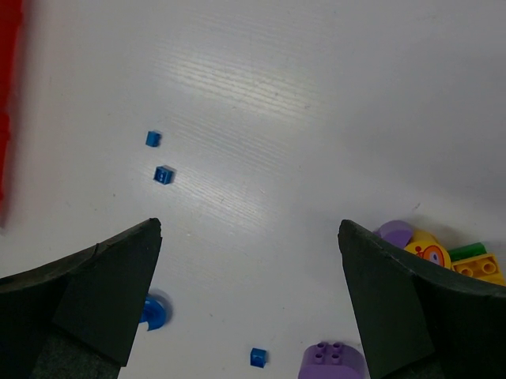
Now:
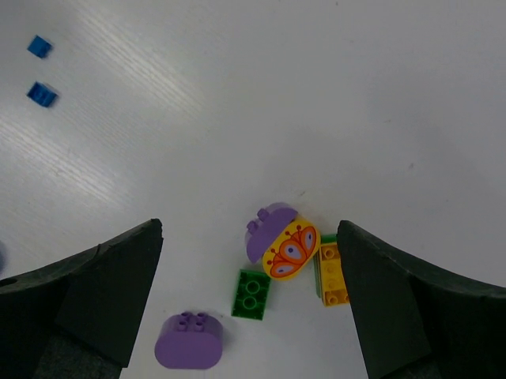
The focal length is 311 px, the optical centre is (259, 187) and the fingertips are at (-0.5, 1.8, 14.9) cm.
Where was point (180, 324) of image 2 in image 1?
[317, 357]
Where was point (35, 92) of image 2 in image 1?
[158, 175]
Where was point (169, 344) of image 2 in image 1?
[310, 377]
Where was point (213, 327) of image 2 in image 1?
[353, 358]
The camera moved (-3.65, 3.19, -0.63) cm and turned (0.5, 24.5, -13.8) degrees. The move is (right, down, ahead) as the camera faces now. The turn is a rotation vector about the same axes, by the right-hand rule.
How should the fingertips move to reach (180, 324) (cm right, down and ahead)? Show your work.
Same point in image 1: (317, 357)
Lens distortion: small
Without the rotation = (317, 357) rotated by (-0.5, -24.5, 13.8) degrees = (138, 360)
Parallax in x = 138 - 180 = -42 px
Pixels from centre = 138 - 259 = -121 px
Depth = (focal length * move right - pixels from centre * move ahead) / parallax = (311 * (-3.65) - (-121) * (-0.63)) / (-42) = (-1135.15 - 76.23) / (-42) = -1211.38 / (-42) = 28.8 cm
Right of the camera = (x - centre x) * depth / focal length = (180 - 259) * 28.8 / 311 = -7.3 cm
Down from the camera = (y - centre y) * depth / focal length = (324 - 187) * 28.8 / 311 = 12.7 cm
From the fingertips = (right, down, depth) - fingertips = (-7.3, 12.7, 28.8) - (-0.5, 1.8, 14.9) = (-6.8, 10.9, 13.9) cm
Would the fingertips close on that exact spot? no
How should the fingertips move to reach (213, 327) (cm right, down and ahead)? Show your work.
Same point in image 1: (353, 358)
Lens distortion: small
Without the rotation = (353, 358) rotated by (-0.5, -24.5, 13.8) degrees = (175, 362)
Parallax in x = 175 - 213 = -38 px
Pixels from centre = 175 - 259 = -84 px
Depth = (focal length * move right - pixels from centre * move ahead) / parallax = (311 * (-3.65) - (-84) * (-0.63)) / (-38) = (-1135.15 - 52.92) / (-38) = -1188.07 / (-38) = 31.3 cm
Right of the camera = (x - centre x) * depth / focal length = (213 - 259) * 31.3 / 311 = -4.6 cm
Down from the camera = (y - centre y) * depth / focal length = (327 - 187) * 31.3 / 311 = 14.1 cm
From the fingertips = (right, down, depth) - fingertips = (-4.6, 14.1, 31.3) - (-0.5, 1.8, 14.9) = (-4.1, 12.3, 16.4) cm
Would the fingertips close on that exact spot? no
